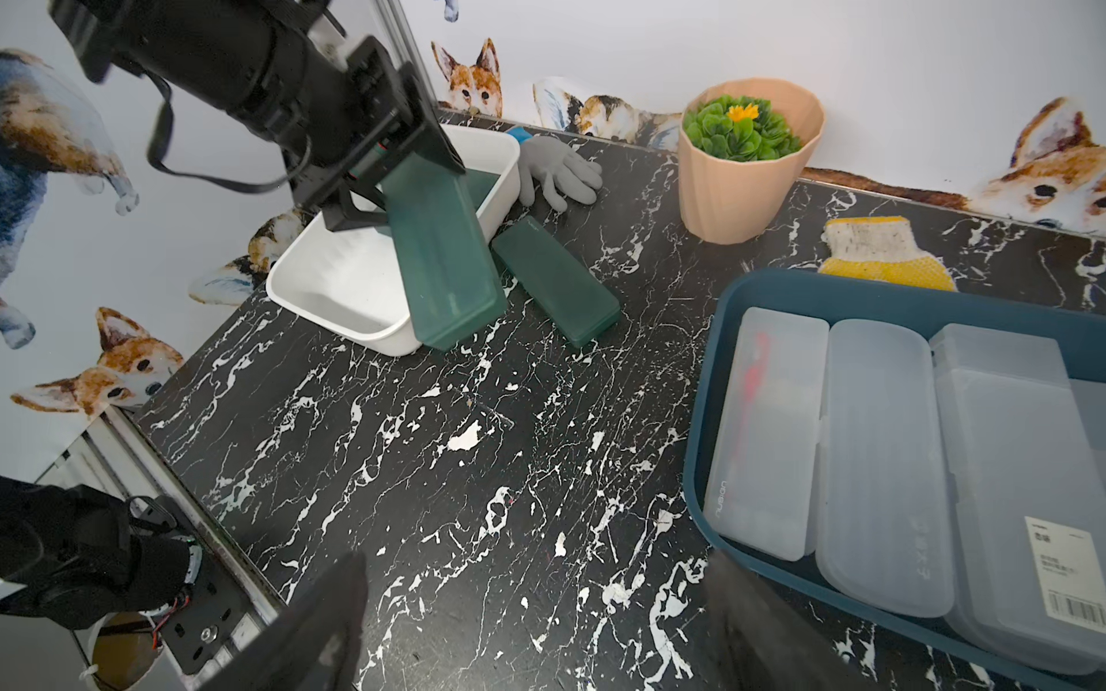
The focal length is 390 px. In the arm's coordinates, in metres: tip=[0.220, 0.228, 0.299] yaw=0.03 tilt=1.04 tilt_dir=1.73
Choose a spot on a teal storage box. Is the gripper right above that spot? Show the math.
Teal storage box: pixel (707, 369)
Where the gripper would land: (608, 600)
Error right in the picture ≈ 0.103 m
Error up in the picture ≈ 0.159 m
Picture right, in the arm's axes = (cos(yaw), sin(yaw)) = (cos(0.03), sin(0.03)) = (1.000, 0.030)
Picture up, in the arm's axes = (-sin(yaw), cos(yaw)) = (-0.030, 1.000)
Move = error right × picture right + error up × picture up = 0.103 × (1.000, 0.030) + 0.159 × (-0.030, 1.000) = (0.098, 0.162) m
Target = tip + move = (0.220, 0.228) + (0.098, 0.162) = (0.318, 0.390) m
Length of the move = √(0.098² + 0.162²) = 0.189 m
Lined up (within 0.02 m)? 0.189 ≥ 0.02, so no
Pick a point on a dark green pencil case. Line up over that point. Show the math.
Dark green pencil case: pixel (444, 263)
Where the gripper would land: (608, 600)
Error right in the picture ≈ -0.092 m
Error up in the picture ≈ 0.197 m
Picture right, in the arm's axes = (cos(yaw), sin(yaw)) = (cos(0.03), sin(0.03)) = (1.000, 0.030)
Picture up, in the arm's axes = (-sin(yaw), cos(yaw)) = (-0.030, 1.000)
Move = error right × picture right + error up × picture up = -0.092 × (1.000, 0.030) + 0.197 × (-0.030, 1.000) = (-0.098, 0.194) m
Target = tip + move = (0.220, 0.228) + (-0.098, 0.194) = (0.122, 0.422) m
Length of the move = √((-0.098)² + 0.194²) = 0.217 m
Lined up before moving (within 0.02 m)? 0.217 ≥ 0.02, so no
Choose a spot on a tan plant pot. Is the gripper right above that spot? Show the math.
Tan plant pot: pixel (747, 171)
Where the gripper would land: (608, 600)
Error right in the picture ≈ 0.170 m
Error up in the picture ≈ 0.334 m
Picture right, in the arm's axes = (cos(yaw), sin(yaw)) = (cos(0.03), sin(0.03)) = (1.000, 0.030)
Picture up, in the arm's axes = (-sin(yaw), cos(yaw)) = (-0.030, 1.000)
Move = error right × picture right + error up × picture up = 0.170 × (1.000, 0.030) + 0.334 × (-0.030, 1.000) = (0.160, 0.339) m
Target = tip + move = (0.220, 0.228) + (0.160, 0.339) = (0.380, 0.567) m
Length of the move = √(0.160² + 0.339²) = 0.375 m
Lined up (within 0.02 m)? 0.375 ≥ 0.02, so no
